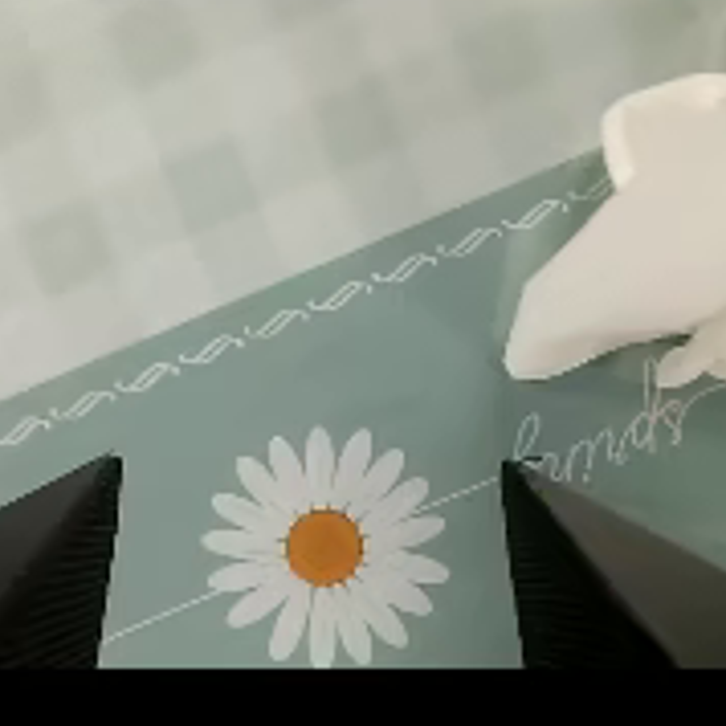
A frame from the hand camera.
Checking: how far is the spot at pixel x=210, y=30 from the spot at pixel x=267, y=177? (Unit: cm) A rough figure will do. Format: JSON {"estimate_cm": 8}
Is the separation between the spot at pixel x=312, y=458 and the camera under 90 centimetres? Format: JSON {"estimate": true}
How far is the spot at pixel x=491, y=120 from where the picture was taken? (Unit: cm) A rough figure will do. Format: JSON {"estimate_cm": 49}
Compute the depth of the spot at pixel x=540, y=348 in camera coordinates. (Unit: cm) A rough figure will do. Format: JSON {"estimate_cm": 47}
